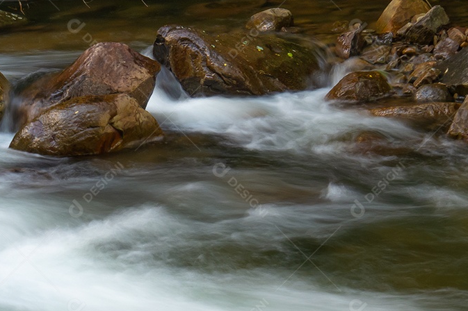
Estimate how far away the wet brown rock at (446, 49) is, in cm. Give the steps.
Opposite edges: (434, 56), (457, 41)
Actual size ≈ 25.9 cm
Apparent size = √((457 - 434)² + (56 - 41)²) = 27 px
Focal length ≈ 720 px
Depth = focal length × actual size / apparent size = 720 × 25.9 / 27 = 690.7 cm
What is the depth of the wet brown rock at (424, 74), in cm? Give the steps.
Opposite edges: (408, 81), (439, 69)
Actual size ≈ 28.7 cm
Apparent size = √((439 - 408)² + (81 - 69)²) = 33 px
Depth = focal length × actual size / apparent size = 720 × 28.7 / 33 = 626.2 cm
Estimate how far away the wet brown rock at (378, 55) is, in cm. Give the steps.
Opposite edges: (360, 55), (390, 54)
Actual size ≈ 28.8 cm
Apparent size = √((390 - 360)² + (55 - 54)²) = 30 px
Depth = focal length × actual size / apparent size = 720 × 28.8 / 30 = 691.2 cm
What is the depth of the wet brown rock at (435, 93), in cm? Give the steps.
Opposite edges: (414, 95), (451, 95)
Actual size ≈ 30.8 cm
Apparent size = 451 - 414 = 37 px
Depth = focal length × actual size / apparent size = 720 × 30.8 / 37 = 599.4 cm
